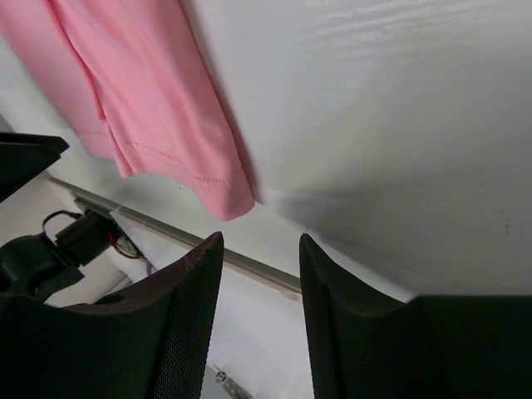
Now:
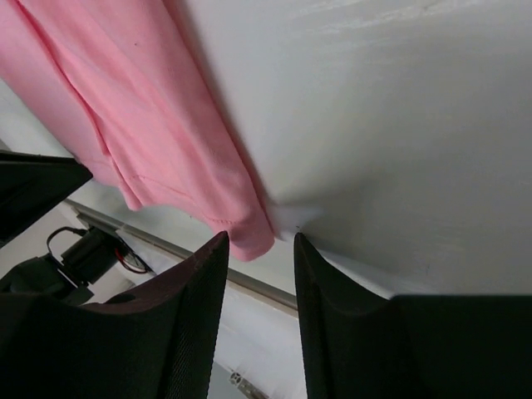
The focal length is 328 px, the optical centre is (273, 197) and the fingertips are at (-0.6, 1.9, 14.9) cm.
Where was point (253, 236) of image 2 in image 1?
[231, 193]
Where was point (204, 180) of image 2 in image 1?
[190, 136]
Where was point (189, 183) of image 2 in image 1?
[177, 142]
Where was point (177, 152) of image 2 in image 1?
[166, 110]
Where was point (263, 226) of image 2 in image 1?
[243, 185]
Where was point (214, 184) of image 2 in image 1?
[198, 139]
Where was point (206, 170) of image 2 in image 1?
[191, 125]
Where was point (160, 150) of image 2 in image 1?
[152, 110]
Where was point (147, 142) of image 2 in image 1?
[140, 103]
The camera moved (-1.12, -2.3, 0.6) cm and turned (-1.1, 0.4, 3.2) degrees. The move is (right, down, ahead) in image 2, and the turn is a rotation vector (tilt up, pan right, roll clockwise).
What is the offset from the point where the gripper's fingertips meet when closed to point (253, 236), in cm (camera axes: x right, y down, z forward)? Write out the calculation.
Match in image 1: (231, 193)
Lens distortion: small
Corrected for the turn = (231, 193) rotated by (1.1, -0.4, -3.2) degrees = (228, 189)
Disparity in y = 189 − 236 = -47 px
Pixels from centre = 189 − 197 = -8 px
Depth = (focal length × move down − pixels from centre × move ahead) / disparity = (328 × (-2.3) − (-8) × 0.6) / (-47) = (-754.4 − (-4.8)) / (-47) = -749.6 / (-47) = 15.9 cm
Right of the camera = (x − centre x) × depth / focal length = (253 − 273) × 15.9 / 328 = -1.0 cm
Down from the camera = (y − centre y) × depth / focal length = (236 − 197) × 15.9 / 328 = 1.9 cm
Offset = (right, down, depth) − fingertips = (-1.0, 1.9, 15.9) − (-0.6, 1.9, 14.9) = (-0.4, 0.0, 1.0) cm
Between the fingers? maybe
